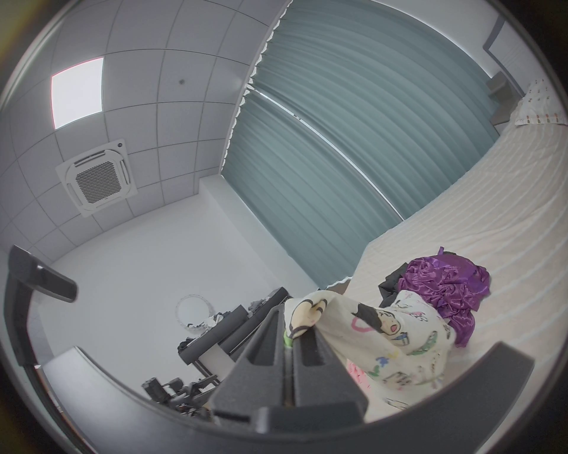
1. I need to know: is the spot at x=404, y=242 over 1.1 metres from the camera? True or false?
false
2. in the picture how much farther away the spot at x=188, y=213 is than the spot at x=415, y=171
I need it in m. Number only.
1.45
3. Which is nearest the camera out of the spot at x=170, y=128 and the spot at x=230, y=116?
spot at x=170, y=128
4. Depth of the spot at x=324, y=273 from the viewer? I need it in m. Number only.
2.21
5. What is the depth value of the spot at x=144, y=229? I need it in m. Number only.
1.94
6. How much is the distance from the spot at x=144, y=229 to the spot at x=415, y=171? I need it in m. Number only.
3.57
